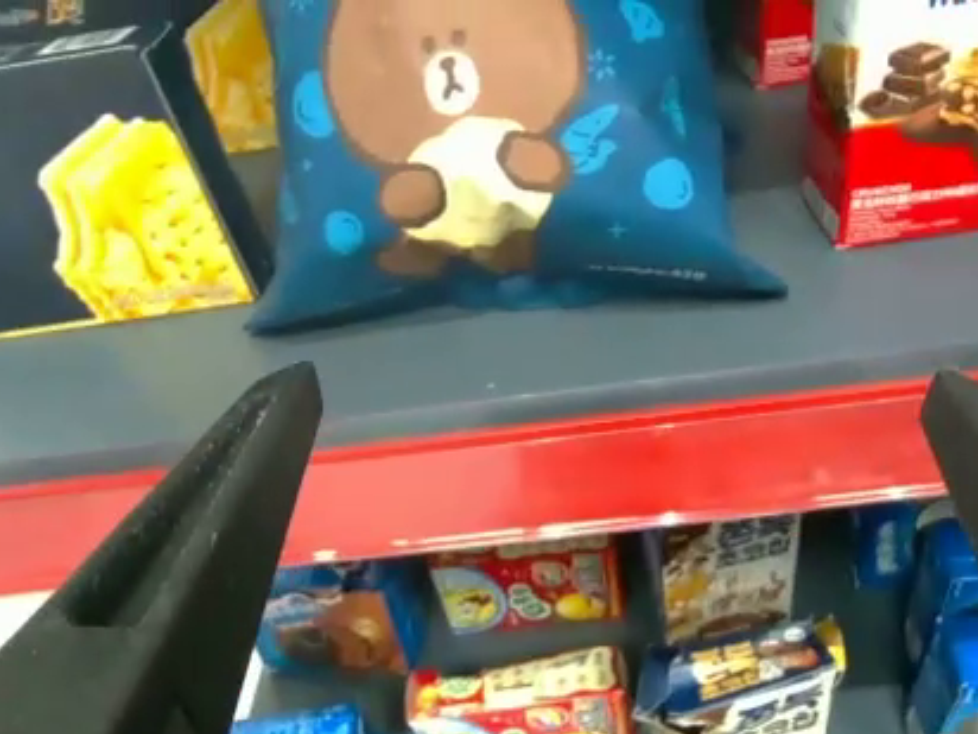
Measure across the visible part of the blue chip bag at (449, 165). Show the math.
Real size ≈ 14.6 cm
Endpoints: (286, 165), (722, 165)
Size in pixels = 722 − 286 = 436 px
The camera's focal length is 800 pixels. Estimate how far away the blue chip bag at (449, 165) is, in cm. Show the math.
Distance from the camera = focal length × real size / size in pixels = 800 × 14.6 / 436 = 26.8 cm
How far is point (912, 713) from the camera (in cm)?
53.1
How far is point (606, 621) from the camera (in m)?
0.607
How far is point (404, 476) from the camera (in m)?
0.260
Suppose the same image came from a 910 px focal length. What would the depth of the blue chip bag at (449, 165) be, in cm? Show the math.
Distance from the camera = focal length × real size / size in pixels = 910 × 14.6 / 436 = 30.5 cm
